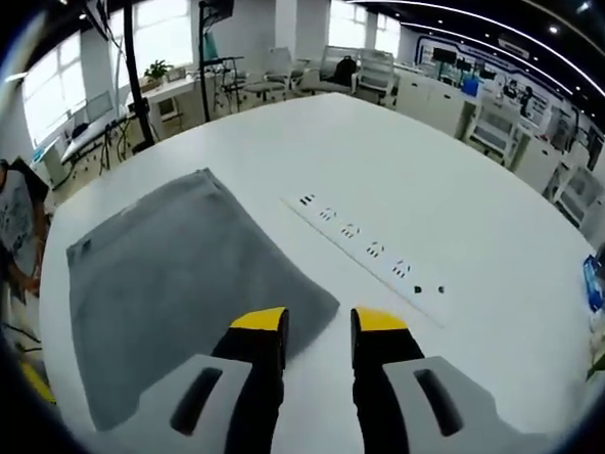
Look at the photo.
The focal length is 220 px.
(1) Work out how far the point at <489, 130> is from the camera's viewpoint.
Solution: Around 1357 mm
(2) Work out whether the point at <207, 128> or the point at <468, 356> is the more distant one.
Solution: The point at <207, 128>
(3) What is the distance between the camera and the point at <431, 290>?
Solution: Around 219 mm
